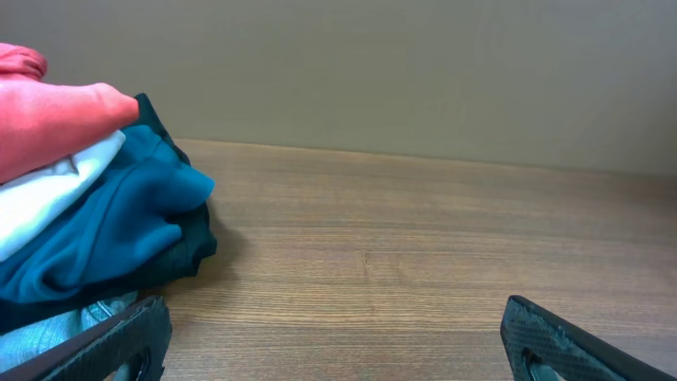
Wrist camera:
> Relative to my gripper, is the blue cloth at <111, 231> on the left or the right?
left
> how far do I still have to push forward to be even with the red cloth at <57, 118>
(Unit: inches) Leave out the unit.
6.1
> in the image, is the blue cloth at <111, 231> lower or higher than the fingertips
higher
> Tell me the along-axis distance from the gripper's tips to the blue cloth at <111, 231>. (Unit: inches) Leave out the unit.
4.9
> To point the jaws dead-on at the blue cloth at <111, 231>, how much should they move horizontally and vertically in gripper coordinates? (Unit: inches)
left by 6.1 / down by 2.1
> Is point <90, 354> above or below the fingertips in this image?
below
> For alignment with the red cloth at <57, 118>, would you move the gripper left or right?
left
